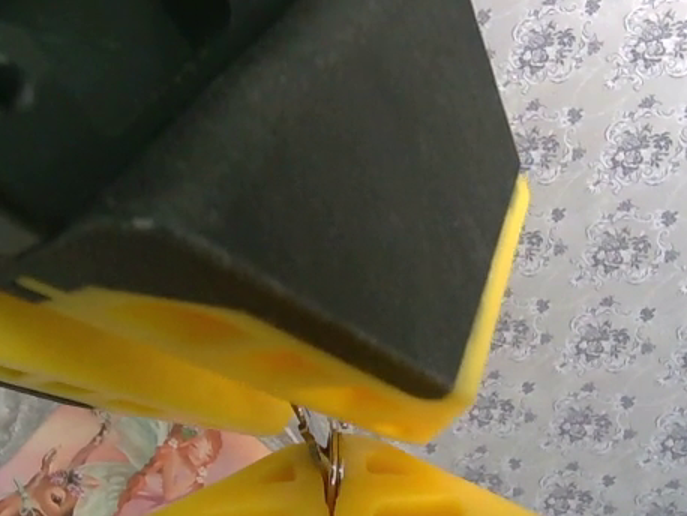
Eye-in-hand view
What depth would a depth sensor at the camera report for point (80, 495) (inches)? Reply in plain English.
Point (80, 495) is at a depth of 10.9in.
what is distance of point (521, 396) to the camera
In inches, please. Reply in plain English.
Point (521, 396) sits 23.1in from the camera.
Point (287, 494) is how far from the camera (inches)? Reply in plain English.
From where the picture was taken, point (287, 494) is about 2.9in away.
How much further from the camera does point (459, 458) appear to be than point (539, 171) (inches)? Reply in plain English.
Point (459, 458) is more remote from the camera than point (539, 171) by 3.8in.
